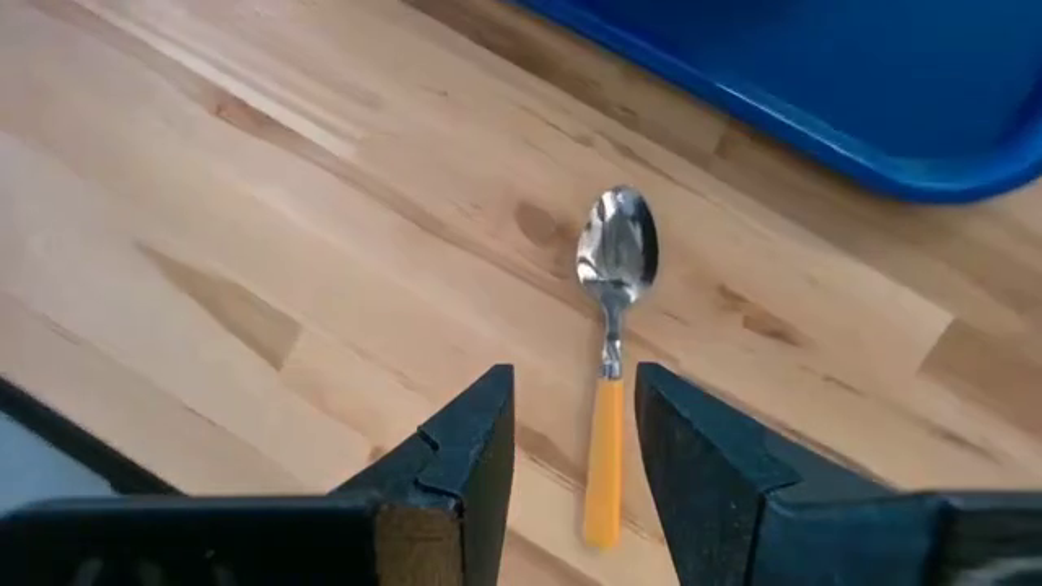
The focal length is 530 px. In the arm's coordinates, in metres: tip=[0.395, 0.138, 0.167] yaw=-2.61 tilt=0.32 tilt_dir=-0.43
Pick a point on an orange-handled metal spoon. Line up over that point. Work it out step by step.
Orange-handled metal spoon: at (611, 350)
Spot straight below the gripper: (608, 298)
Error right in the picture ≈ 0.002 m
Error up in the picture ≈ -0.028 m
Picture right, in the arm's axes = (cos(yaw), sin(yaw)) = (cos(-2.61), sin(-2.61)) = (-0.862, -0.507)
Picture up, in the arm's axes = (-sin(yaw), cos(yaw)) = (0.507, -0.862)
Move = error right · picture right + error up · picture up = 0.002 · (-0.862, -0.507) + (-0.028) · (0.507, -0.862) = (-0.016, 0.023) m
New position = tip + move = (0.395, 0.138) + (-0.016, 0.023) = (0.379, 0.161) m
Distance to move = √((-0.016)² + 0.023²) = 0.028 m
Lined up to begin with (within 0.02 m)? 0.028 ≥ 0.02, so no
